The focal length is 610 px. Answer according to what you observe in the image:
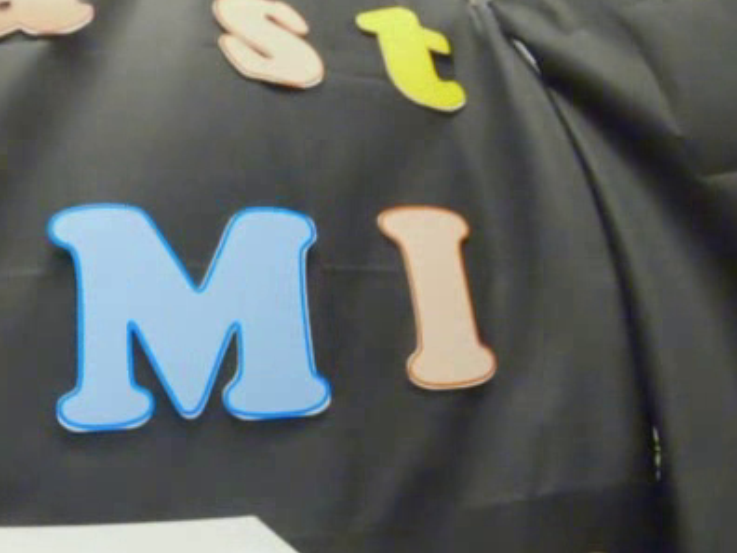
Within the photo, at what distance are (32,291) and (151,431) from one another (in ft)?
0.815

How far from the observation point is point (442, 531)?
815 mm

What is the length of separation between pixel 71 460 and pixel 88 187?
1.355 ft

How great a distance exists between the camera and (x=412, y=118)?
109.8 centimetres

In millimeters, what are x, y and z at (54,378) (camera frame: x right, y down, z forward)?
(-367, 134, 618)

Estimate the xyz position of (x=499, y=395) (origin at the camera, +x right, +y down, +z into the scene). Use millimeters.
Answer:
(223, 196, 943)

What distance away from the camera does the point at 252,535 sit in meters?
0.475

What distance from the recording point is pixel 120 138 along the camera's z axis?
0.779 metres

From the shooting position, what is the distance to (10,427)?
1.870 feet

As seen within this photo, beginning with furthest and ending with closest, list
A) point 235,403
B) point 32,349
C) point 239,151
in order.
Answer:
point 239,151 → point 235,403 → point 32,349

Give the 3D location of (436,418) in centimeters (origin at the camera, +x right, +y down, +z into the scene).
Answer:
(10.9, 22.4, 86.9)

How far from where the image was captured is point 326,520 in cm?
73.5

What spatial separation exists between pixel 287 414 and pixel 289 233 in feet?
0.939

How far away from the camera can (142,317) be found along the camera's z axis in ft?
2.286

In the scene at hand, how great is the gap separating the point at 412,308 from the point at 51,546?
64.7 centimetres

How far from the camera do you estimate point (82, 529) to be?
0.448 meters

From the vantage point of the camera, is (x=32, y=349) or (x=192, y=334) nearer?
(x=32, y=349)

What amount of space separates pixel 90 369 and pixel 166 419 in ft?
0.388

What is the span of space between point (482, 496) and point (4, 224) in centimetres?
81.8

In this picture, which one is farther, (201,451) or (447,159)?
(447,159)

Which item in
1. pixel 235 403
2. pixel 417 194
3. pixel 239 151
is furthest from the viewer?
pixel 417 194

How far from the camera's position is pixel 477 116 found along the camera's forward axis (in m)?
1.205

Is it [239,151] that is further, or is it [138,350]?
[239,151]
